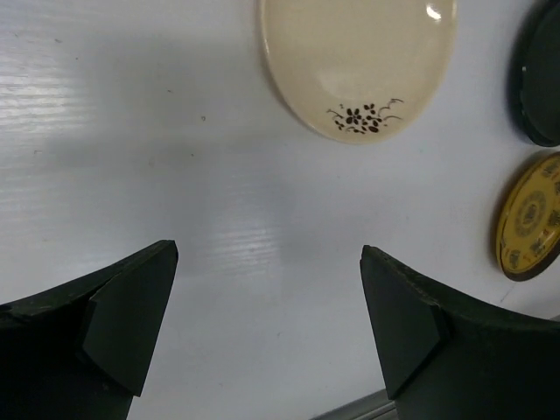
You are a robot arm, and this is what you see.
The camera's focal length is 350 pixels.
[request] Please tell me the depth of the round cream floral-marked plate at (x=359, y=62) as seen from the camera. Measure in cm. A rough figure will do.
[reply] Looks like 24 cm.
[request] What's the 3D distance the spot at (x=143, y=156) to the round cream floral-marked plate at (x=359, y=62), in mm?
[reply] It comes to 159 mm.
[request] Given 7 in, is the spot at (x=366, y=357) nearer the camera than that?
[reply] no
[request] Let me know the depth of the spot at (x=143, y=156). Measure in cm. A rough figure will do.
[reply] Maybe 20 cm.
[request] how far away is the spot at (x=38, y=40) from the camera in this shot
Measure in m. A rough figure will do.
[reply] 0.16 m, roughly.
